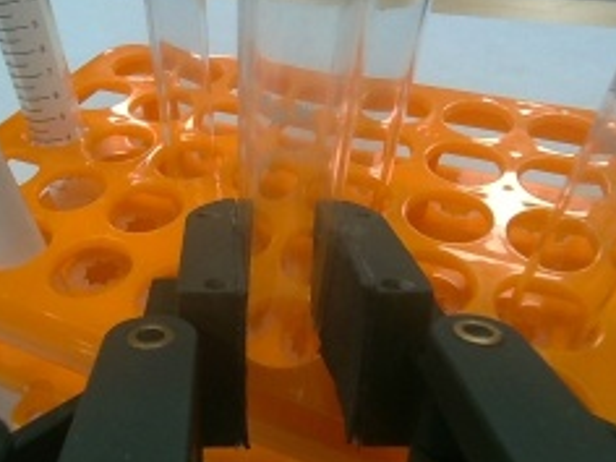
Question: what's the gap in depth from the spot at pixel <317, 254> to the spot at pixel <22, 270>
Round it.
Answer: 3 cm

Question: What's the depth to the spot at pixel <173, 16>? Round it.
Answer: 13 cm

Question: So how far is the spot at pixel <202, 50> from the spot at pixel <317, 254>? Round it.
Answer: 7 cm

